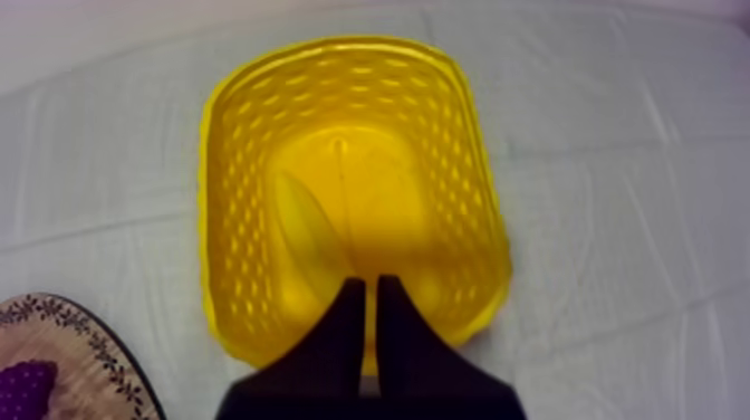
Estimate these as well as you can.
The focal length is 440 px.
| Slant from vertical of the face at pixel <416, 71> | 11 deg |
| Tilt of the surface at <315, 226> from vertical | 88 deg |
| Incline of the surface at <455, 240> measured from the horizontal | 77 deg |
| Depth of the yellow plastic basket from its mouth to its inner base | 10.6 centimeters |
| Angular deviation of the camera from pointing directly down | 17 deg |
